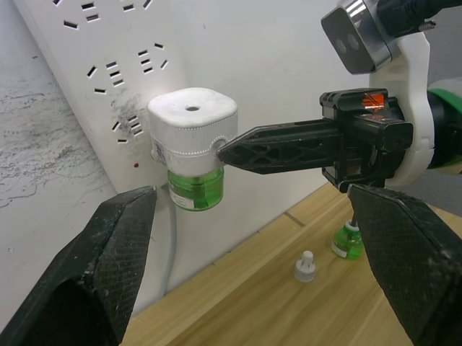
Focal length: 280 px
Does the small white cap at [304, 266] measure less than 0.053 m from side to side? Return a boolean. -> true
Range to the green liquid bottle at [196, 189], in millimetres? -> about 189 mm
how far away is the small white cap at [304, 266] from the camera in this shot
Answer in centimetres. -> about 35.9 cm
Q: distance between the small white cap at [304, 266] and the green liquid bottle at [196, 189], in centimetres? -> about 23.4 cm
